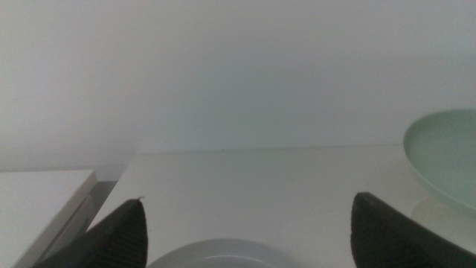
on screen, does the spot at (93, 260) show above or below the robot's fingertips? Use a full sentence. In the picture, the spot at (93, 260) is below the robot's fingertips.
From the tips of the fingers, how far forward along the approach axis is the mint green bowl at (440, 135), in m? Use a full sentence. In the pointing direction, the distance still to close between the jaws and the mint green bowl at (440, 135) is 0.30 m.
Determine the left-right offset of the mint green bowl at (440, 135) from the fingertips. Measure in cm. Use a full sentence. For the fingers to line up with the mint green bowl at (440, 135), the hand should shift 26 cm right.
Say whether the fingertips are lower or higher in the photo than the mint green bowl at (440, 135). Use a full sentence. The fingertips are lower in the photo.
